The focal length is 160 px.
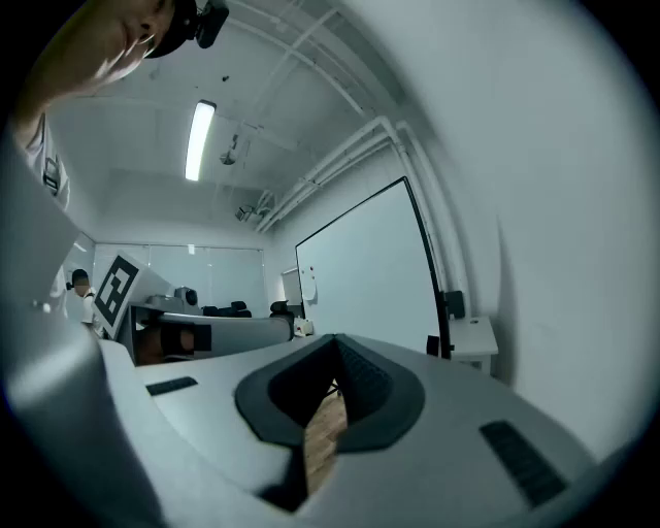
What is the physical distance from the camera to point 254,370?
5.8 cm

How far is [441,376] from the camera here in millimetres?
52

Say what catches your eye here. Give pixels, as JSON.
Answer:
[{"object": "whiteboard", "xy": [366, 273]}]

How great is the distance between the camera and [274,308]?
2186 mm

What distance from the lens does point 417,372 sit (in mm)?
58

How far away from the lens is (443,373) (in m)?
0.053
